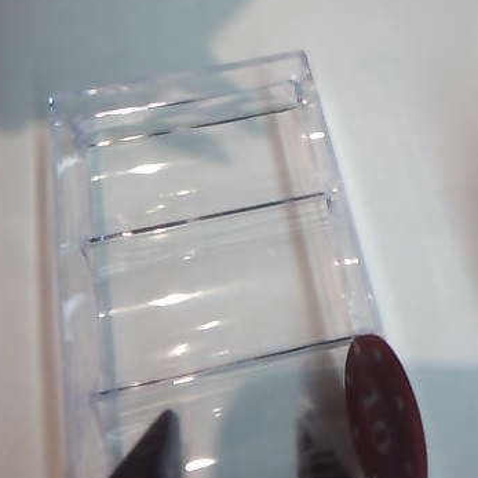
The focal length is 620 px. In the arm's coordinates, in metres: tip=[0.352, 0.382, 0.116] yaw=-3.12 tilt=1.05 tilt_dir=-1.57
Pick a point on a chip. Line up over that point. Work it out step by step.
Chip: at (385, 429)
Spot straight below the gripper: (254, 448)
Gap right in the picture ≈ 0.029 m
Gap up in the picture ≈ 0.003 m
Picture right, in the arm's axes = (cos(yaw), sin(yaw)) = (cos(-3.12), sin(-3.12)) = (-1.000, -0.022)
Picture up, in the arm's axes = (-sin(yaw), cos(yaw)) = (0.022, -1.000)
Move = gap right · picture right + gap up · picture up = 0.029 · (-1.000, -0.022) + 0.003 · (0.022, -1.000) = (-0.029, -0.004) m
New position = tip + move = (0.352, 0.382) + (-0.029, -0.004) = (0.323, 0.378) m
Length of the move = √((-0.029)² + (-0.004)²) = 0.029 m
Already lined up (within 0.02 m)? 0.029 ≥ 0.02, so no
